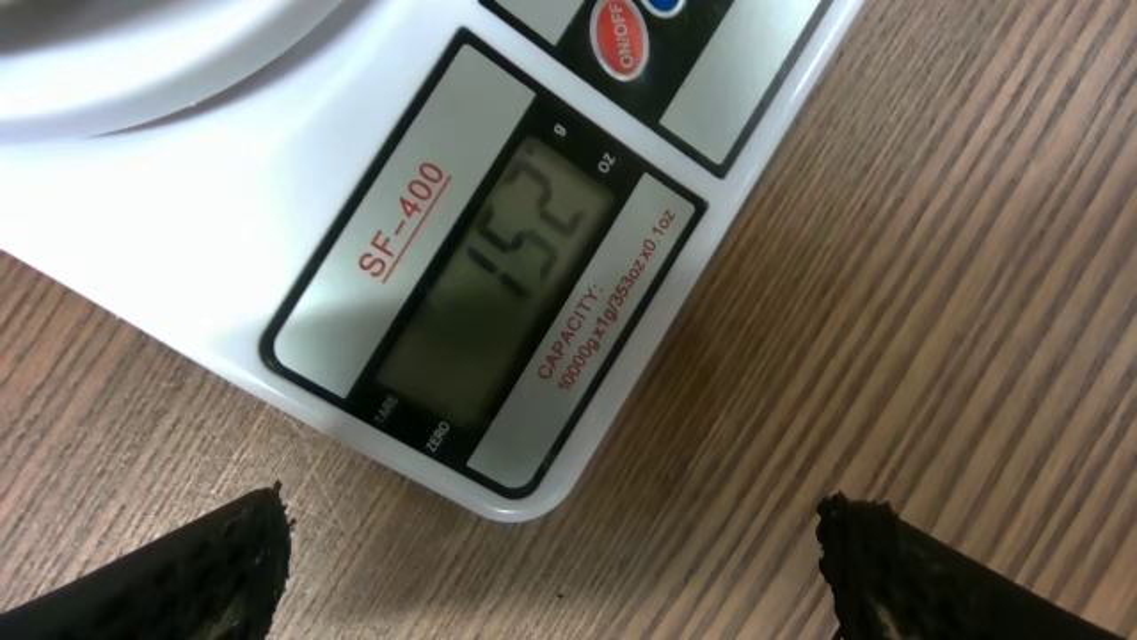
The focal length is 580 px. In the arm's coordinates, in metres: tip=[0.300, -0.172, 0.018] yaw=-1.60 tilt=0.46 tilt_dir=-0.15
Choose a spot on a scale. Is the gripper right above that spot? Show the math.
Scale: at (413, 230)
Going straight down, the gripper lands at: (560, 499)
Gap right in the image ≈ -0.026 m
Gap up in the image ≈ 0.049 m
Image right, in the arm's axes = (cos(yaw), sin(yaw)) = (cos(-1.60), sin(-1.60)) = (-0.029, -1.000)
Image up, in the arm's axes = (-sin(yaw), cos(yaw)) = (1.000, -0.029)
Move = gap right * image right + gap up * image up = -0.026 * (-0.029, -1.000) + 0.049 * (1.000, -0.029) = (0.050, 0.025) m
New position = tip + move = (0.300, -0.172) + (0.050, 0.025) = (0.350, -0.147) m
Distance to move = sqrt(0.050^2 + 0.025^2) = 0.056 m
Lined up (within 0.02 m)? 0.056 >= 0.02, so no
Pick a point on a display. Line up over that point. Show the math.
Display: at (542, 219)
Going straight down, the gripper lands at: (560, 499)
Gap right in the image ≈ -0.005 m
Gap up in the image ≈ 0.052 m
Image right, in the arm's axes = (cos(yaw), sin(yaw)) = (cos(-1.60), sin(-1.60)) = (-0.029, -1.000)
Image up, in the arm's axes = (-sin(yaw), cos(yaw)) = (1.000, -0.029)
Move = gap right * image right + gap up * image up = -0.005 * (-0.029, -1.000) + 0.052 * (1.000, -0.029) = (0.052, 0.003) m
New position = tip + move = (0.300, -0.172) + (0.052, 0.003) = (0.352, -0.169) m
Distance to move = sqrt(0.052^2 + 0.003^2) = 0.052 m
Already lined up (within 0.02 m)? 0.052 >= 0.02, so no
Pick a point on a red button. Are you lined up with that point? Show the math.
Red button: at (617, 27)
Going straight down, the gripper lands at: (560, 499)
Gap right in the image ≈ 0.008 m
Gap up in the image ≈ 0.087 m
Image right, in the arm's axes = (cos(yaw), sin(yaw)) = (cos(-1.60), sin(-1.60)) = (-0.029, -1.000)
Image up, in the arm's axes = (-sin(yaw), cos(yaw)) = (1.000, -0.029)
Move = gap right * image right + gap up * image up = 0.008 * (-0.029, -1.000) + 0.087 * (1.000, -0.029) = (0.087, -0.011) m
New position = tip + move = (0.300, -0.172) + (0.087, -0.011) = (0.387, -0.183) m
Distance to move = sqrt(0.087^2 + (-0.011)^2) = 0.088 m
Lined up (within 0.02 m)? 0.088 >= 0.02, so no
